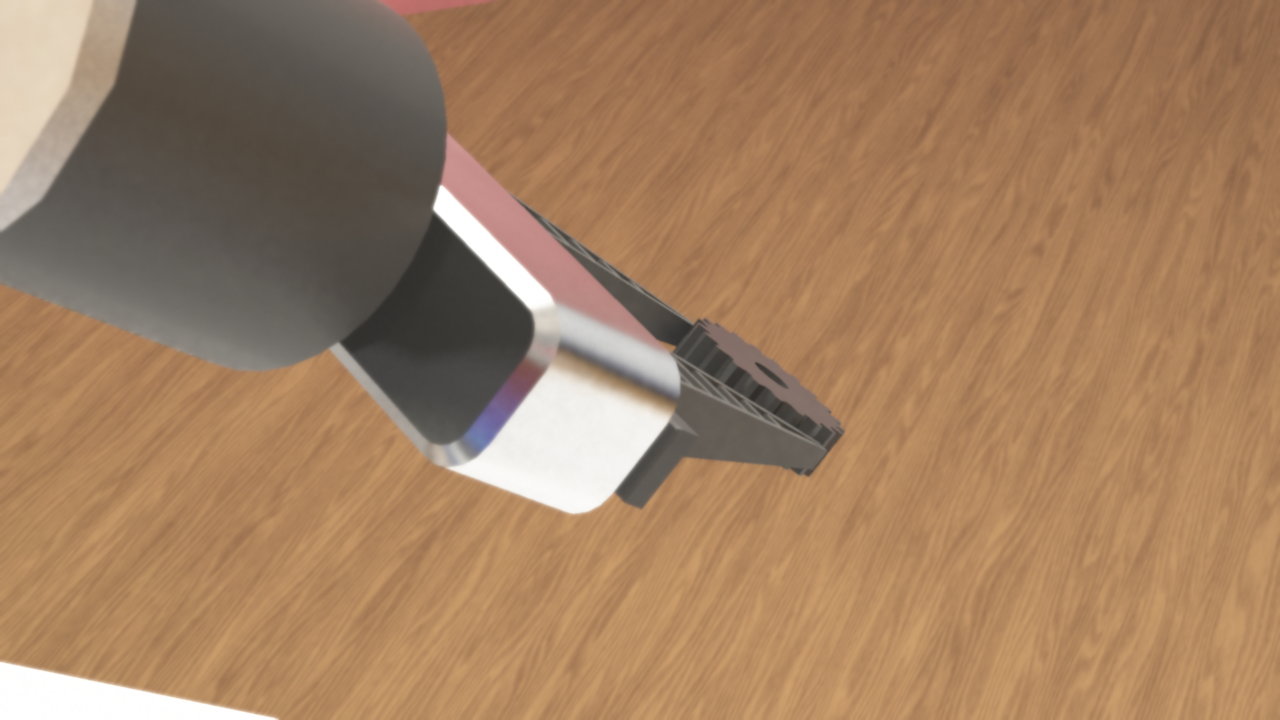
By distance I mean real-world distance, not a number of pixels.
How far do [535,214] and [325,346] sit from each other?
0.356ft

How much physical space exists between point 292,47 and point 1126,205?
2775mm

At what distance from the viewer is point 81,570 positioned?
8.063ft

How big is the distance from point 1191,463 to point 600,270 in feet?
7.06

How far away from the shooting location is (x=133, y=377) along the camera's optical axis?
2767mm

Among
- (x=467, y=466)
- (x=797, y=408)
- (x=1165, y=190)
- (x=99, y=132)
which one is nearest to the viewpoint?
(x=99, y=132)

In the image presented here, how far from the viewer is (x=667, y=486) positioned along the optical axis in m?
2.58

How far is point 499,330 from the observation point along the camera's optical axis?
407 millimetres

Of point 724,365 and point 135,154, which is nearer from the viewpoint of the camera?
point 135,154

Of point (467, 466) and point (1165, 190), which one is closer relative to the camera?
point (467, 466)

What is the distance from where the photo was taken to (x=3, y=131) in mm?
335

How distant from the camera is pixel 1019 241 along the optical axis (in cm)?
302.2

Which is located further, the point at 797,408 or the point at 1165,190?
the point at 1165,190

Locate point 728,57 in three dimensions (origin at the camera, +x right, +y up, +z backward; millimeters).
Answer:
(110, 376, -3485)

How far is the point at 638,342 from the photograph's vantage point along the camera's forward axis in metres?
0.42

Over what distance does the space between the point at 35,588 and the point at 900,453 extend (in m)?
0.80

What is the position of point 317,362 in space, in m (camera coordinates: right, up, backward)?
(-0.321, -0.002, -2.791)

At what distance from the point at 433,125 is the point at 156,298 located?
0.164ft

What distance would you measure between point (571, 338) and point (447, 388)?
2.0cm

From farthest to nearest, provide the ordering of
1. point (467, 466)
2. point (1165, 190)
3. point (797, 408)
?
point (1165, 190) → point (797, 408) → point (467, 466)

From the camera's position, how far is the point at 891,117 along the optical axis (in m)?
3.32

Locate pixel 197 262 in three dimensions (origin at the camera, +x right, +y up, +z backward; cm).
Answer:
(-6.2, 1.4, -39.1)

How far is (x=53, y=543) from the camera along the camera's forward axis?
2.50m
